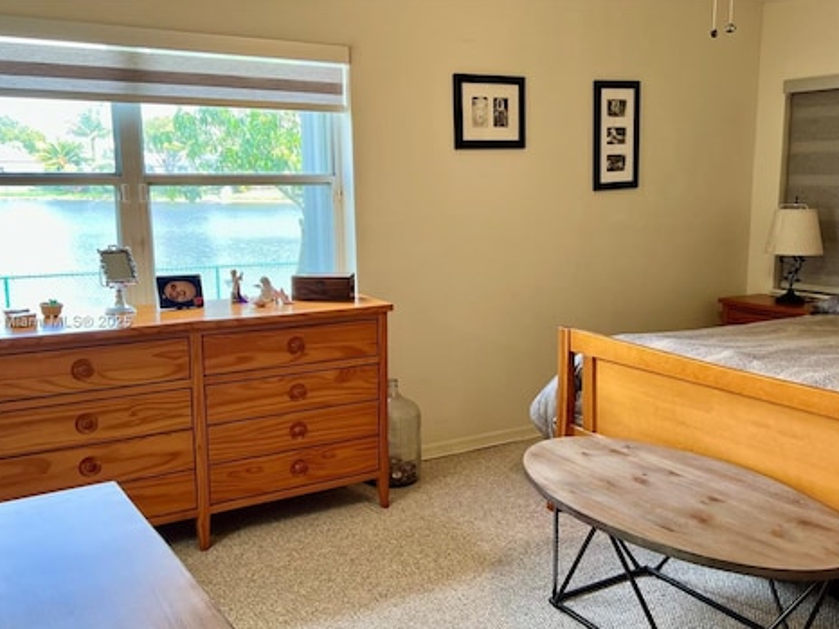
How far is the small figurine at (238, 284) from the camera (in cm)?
312.5
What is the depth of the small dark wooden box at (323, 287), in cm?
314.8
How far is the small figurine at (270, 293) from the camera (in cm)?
309.1
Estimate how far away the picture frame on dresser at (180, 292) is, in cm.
295.5
